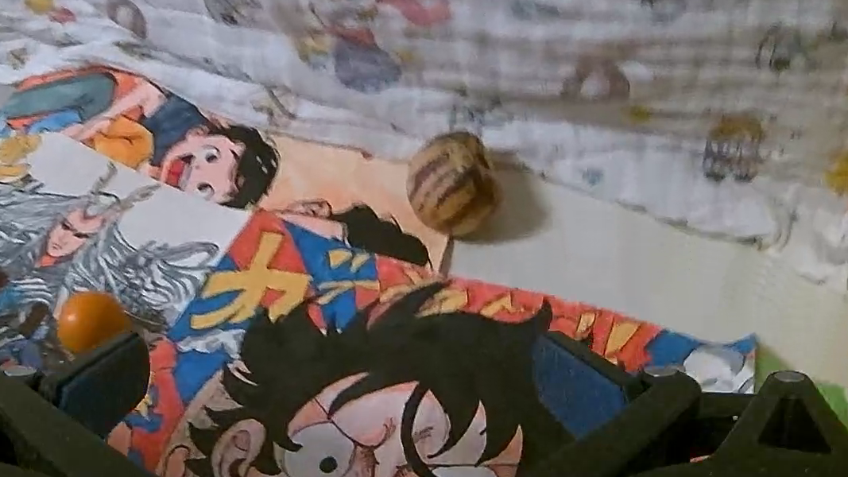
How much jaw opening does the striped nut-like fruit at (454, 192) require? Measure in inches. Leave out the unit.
1.7
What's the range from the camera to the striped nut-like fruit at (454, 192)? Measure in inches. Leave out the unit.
11.1
